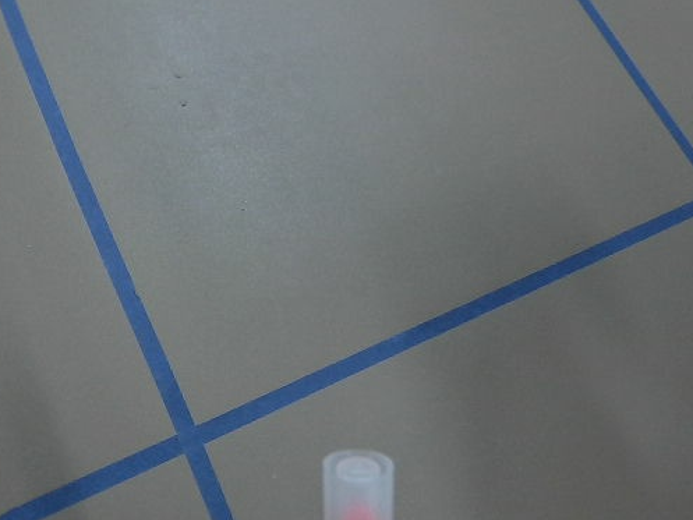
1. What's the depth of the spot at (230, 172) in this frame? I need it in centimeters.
Roughly 38.4 centimeters from the viewpoint.
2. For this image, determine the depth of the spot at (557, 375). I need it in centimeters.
The depth is 38.7 centimeters.
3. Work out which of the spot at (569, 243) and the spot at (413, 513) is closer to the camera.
The spot at (413, 513) is closer.
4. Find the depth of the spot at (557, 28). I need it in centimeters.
Somewhere near 49.1 centimeters.
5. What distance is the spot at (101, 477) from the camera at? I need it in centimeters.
Its depth is about 30.9 centimeters.
